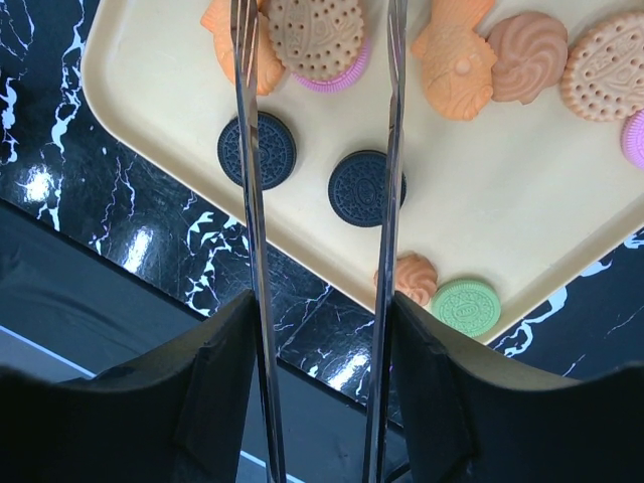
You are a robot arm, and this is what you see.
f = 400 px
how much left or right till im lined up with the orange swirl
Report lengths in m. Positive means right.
0.059
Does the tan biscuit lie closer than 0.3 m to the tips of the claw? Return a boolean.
true
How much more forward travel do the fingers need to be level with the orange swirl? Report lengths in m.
0.067
